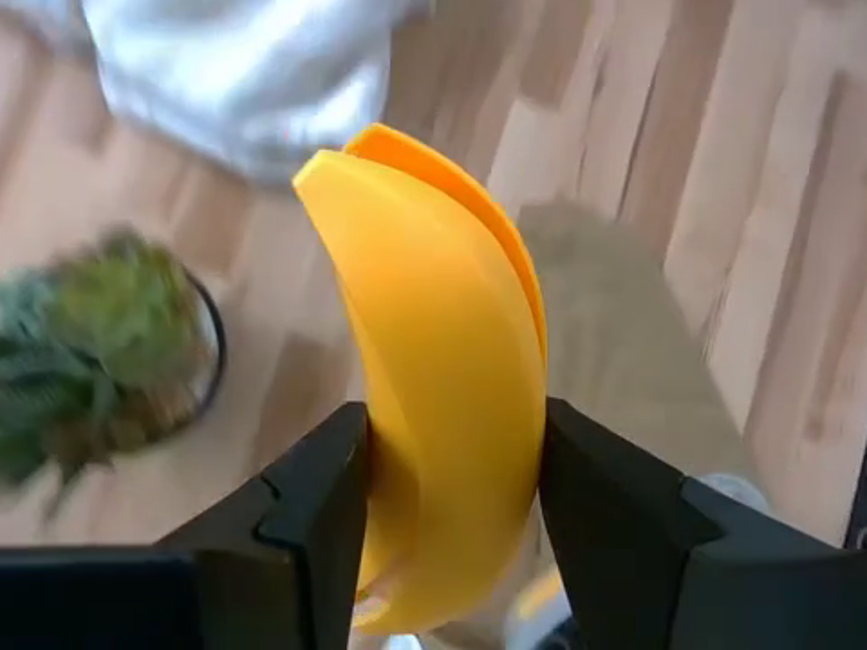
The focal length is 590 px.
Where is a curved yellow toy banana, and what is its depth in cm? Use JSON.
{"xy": [423, 242], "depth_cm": 8.6}
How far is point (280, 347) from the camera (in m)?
0.35
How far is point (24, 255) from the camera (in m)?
0.33
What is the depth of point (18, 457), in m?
0.25
